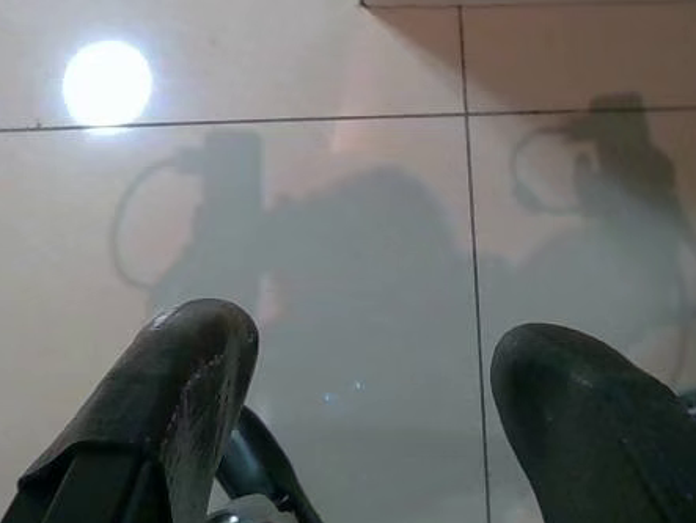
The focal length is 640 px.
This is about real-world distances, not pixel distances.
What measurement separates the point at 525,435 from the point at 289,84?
0.614 metres

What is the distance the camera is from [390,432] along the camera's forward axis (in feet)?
2.167

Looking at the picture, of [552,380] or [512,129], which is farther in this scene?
[512,129]

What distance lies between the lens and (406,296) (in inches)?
26.42

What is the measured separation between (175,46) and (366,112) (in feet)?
0.689

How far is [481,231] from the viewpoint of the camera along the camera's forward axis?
683mm

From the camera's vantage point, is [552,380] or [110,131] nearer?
[552,380]

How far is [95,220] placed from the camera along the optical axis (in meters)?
0.640

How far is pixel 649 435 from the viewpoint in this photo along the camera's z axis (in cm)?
6.9

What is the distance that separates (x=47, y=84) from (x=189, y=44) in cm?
15.0

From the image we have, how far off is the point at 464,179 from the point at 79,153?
40.2 centimetres

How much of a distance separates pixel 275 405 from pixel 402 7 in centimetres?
44.3

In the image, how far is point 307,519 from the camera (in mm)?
616

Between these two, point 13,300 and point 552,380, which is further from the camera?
point 13,300

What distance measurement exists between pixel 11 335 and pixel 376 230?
0.392 m

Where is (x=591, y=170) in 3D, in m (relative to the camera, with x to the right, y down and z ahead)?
(0.262, -0.097, 0.697)

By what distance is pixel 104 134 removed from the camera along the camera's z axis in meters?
0.647

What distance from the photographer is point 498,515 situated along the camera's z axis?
0.665 m

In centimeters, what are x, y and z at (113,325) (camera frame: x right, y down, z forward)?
(-24.2, 6.7, 64.0)

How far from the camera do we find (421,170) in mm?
678

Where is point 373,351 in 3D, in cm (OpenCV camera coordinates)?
(2.6, 9.5, 66.5)
